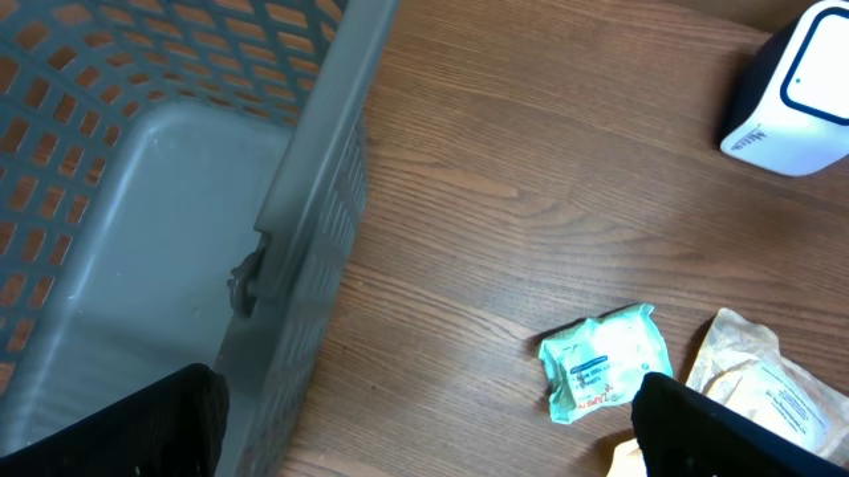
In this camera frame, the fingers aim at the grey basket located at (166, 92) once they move up.
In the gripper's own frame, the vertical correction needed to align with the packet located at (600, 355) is 178 millimeters down.
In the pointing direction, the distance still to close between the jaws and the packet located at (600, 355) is 215 millimeters.
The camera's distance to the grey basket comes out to 382 millimeters.
